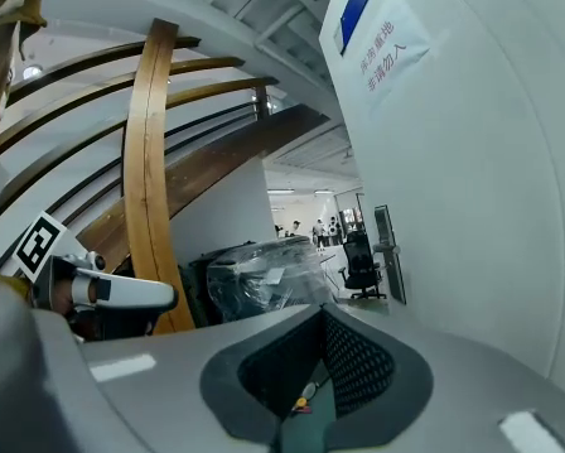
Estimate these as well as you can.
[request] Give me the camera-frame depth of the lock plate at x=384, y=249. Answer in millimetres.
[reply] 549 millimetres
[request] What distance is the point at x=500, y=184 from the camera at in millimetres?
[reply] 172 millimetres
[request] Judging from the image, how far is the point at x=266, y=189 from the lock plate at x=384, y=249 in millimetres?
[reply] 2592 millimetres
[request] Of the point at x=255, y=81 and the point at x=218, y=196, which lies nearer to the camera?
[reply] the point at x=255, y=81
